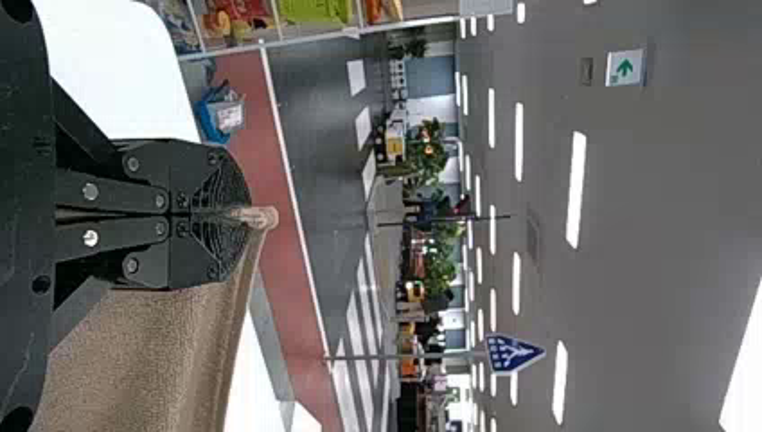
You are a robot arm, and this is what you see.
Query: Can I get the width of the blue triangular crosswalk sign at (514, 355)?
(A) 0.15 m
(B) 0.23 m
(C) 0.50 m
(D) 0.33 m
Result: (C) 0.50 m
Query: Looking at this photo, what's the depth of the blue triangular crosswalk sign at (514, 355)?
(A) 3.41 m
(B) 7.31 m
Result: (A) 3.41 m
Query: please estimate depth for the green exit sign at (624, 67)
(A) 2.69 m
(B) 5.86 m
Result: (A) 2.69 m
